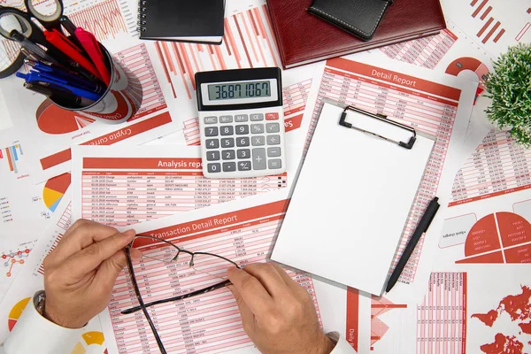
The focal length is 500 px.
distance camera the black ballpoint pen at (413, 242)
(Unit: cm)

I'd estimate 65.9 centimeters.

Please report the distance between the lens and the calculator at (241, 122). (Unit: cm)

About 64.3 centimeters.

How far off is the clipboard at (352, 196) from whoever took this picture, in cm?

66.0 centimeters from the camera.

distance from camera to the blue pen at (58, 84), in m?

Estimated at 0.541 meters.

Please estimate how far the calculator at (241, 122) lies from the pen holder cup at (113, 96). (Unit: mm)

Roughly 159 millimeters in a straight line.

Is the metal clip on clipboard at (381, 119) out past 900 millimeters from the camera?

no

